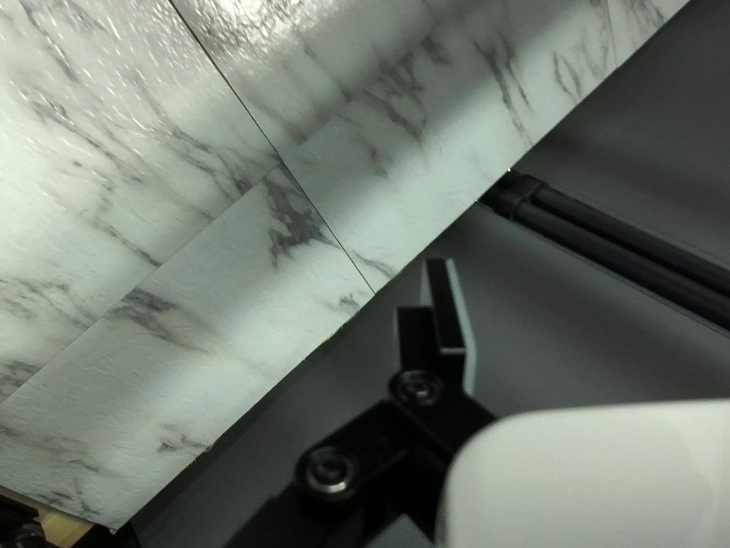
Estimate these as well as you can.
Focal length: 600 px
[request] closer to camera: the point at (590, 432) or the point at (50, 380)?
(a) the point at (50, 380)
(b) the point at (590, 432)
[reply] (b) the point at (590, 432)
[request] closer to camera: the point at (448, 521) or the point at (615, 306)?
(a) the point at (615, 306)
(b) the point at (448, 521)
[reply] (b) the point at (448, 521)
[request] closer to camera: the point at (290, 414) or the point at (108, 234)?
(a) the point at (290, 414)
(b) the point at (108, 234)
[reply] (b) the point at (108, 234)
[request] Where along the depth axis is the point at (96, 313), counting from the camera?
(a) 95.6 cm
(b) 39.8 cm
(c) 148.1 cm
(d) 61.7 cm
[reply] (b) 39.8 cm
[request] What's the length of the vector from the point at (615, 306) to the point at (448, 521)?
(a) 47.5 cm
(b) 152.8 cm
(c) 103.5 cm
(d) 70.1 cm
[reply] (a) 47.5 cm
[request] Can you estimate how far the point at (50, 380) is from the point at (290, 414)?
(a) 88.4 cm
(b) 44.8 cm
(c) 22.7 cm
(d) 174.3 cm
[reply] (c) 22.7 cm
